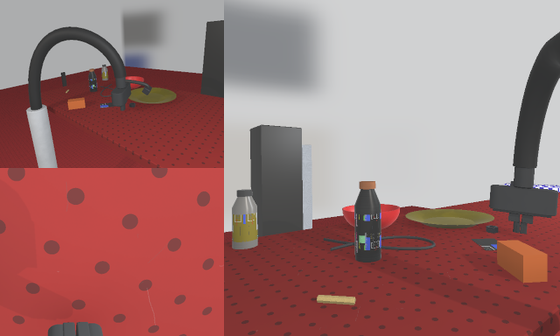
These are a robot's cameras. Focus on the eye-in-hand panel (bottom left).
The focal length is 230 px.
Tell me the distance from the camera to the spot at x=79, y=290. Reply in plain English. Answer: Roughly 12.0 centimetres from the viewpoint.
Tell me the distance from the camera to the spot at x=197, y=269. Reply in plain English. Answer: Roughly 12.5 centimetres from the viewpoint.
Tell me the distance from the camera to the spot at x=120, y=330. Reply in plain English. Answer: Roughly 14.0 centimetres from the viewpoint.
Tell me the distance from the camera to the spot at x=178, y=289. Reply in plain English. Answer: Roughly 13.0 centimetres from the viewpoint.
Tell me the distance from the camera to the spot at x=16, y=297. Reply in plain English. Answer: Roughly 11.7 centimetres from the viewpoint.
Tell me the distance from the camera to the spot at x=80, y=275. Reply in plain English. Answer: Roughly 11.5 centimetres from the viewpoint.
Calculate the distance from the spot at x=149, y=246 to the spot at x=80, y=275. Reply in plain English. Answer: Close to 3.7 centimetres.
